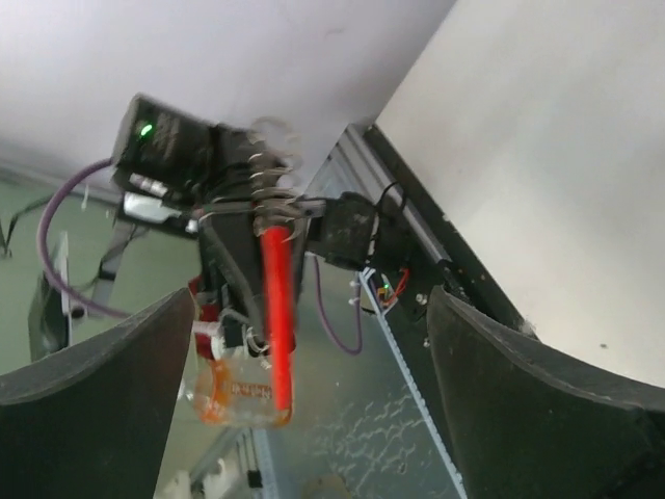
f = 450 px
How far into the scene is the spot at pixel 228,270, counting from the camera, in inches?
9.6 inches.
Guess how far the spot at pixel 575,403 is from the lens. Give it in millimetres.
69 millimetres.
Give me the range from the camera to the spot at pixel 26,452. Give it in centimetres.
6.1 centimetres.
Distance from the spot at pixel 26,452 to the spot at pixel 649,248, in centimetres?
44.9 centimetres.
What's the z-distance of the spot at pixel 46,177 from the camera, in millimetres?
712 millimetres.
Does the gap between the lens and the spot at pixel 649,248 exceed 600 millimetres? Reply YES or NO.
NO.
